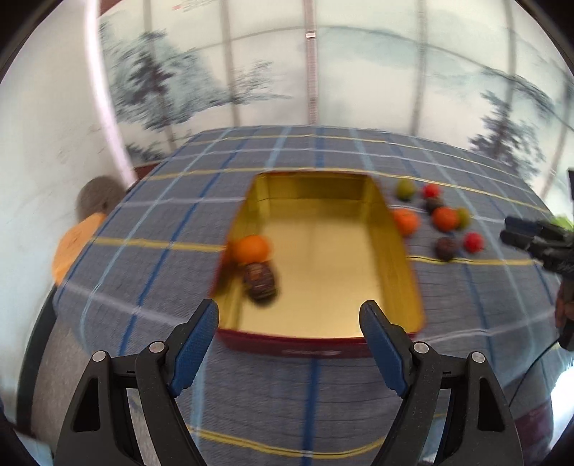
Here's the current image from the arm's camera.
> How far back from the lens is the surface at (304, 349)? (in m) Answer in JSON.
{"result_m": 0.153}
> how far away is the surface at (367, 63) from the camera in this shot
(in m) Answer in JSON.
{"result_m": 0.661}
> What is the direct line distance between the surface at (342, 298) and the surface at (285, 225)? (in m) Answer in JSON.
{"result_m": 0.129}
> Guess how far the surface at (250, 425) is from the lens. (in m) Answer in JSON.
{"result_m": 0.132}
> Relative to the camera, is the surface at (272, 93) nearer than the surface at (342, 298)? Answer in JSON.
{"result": false}
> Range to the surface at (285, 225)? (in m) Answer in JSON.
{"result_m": 0.297}
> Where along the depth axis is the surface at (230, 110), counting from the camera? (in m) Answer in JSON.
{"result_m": 1.074}
